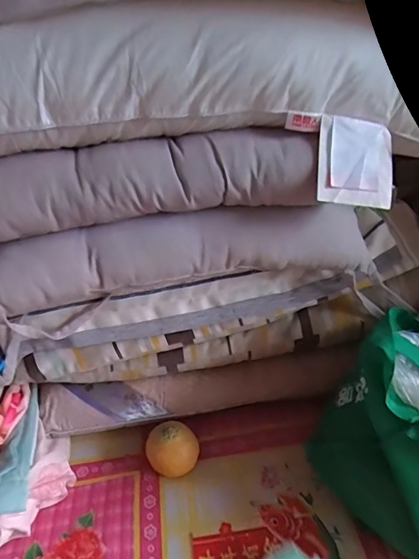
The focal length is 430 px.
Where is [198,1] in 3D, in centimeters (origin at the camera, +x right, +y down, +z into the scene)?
(-1.0, -23.7, 36.4)

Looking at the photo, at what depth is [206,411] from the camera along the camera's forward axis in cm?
59.3

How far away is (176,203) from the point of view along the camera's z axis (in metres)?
0.42

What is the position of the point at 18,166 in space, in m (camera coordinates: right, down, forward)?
(-0.184, -0.108, 0.411)

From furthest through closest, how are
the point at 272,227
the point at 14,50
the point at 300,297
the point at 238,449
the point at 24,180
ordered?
the point at 238,449, the point at 300,297, the point at 272,227, the point at 24,180, the point at 14,50

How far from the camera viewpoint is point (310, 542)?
1.584 feet

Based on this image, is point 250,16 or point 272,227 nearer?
point 250,16

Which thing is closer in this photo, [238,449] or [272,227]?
[272,227]

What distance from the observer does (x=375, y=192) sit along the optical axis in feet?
1.35

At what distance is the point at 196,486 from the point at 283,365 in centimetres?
19.2

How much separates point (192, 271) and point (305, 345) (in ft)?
0.71

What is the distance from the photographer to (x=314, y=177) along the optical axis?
1.340ft

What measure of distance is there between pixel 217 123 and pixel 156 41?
3.44 inches

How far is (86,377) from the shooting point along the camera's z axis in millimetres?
564

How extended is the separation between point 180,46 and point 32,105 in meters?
0.14

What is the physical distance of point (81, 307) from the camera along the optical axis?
495mm

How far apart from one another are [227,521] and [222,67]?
49.2cm

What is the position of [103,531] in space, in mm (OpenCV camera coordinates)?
(-125, 297, 503)

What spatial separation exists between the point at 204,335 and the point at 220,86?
0.29 m

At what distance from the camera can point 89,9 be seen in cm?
36.9

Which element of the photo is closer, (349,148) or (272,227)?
(349,148)

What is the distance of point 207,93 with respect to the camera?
0.38 m

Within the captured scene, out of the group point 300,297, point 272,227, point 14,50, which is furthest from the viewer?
point 300,297
